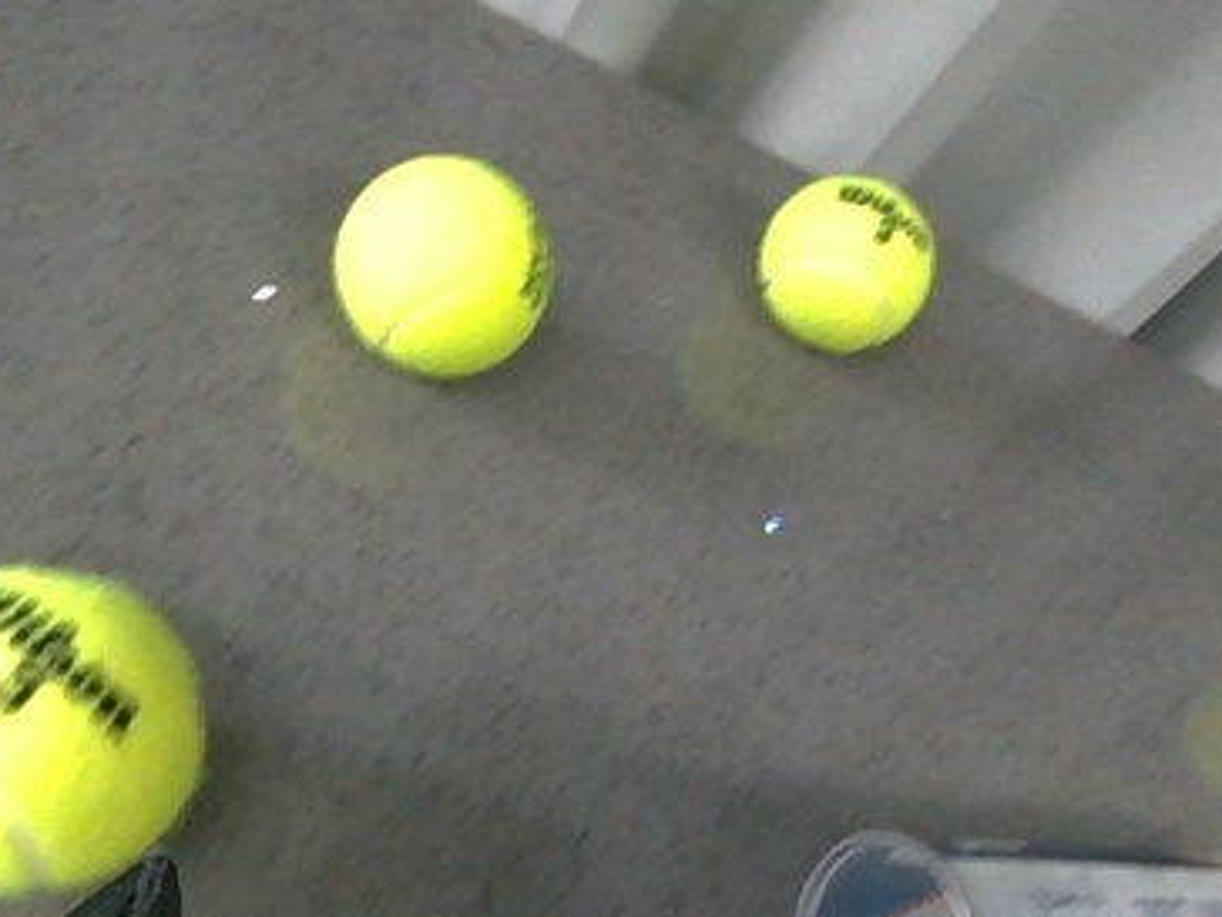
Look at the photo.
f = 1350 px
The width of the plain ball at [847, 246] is 6.9 cm.
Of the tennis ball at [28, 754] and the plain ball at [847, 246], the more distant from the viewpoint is the plain ball.
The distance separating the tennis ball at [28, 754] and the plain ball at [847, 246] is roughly 37.4 cm.
